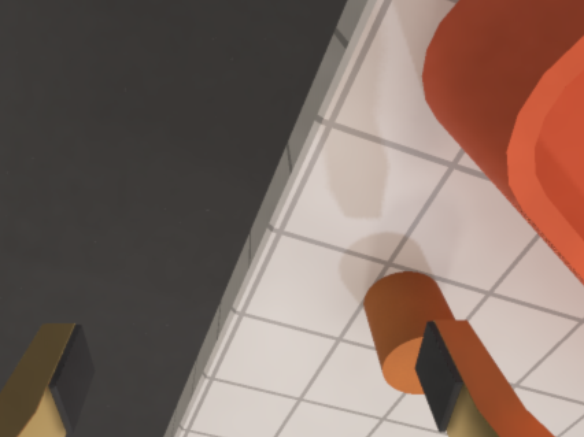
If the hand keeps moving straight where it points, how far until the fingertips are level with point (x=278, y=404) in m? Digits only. 0.047
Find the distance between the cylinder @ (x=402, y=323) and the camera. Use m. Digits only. 0.159
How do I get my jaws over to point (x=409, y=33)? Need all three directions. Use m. right 0.046, up 0.083, forward 0.045
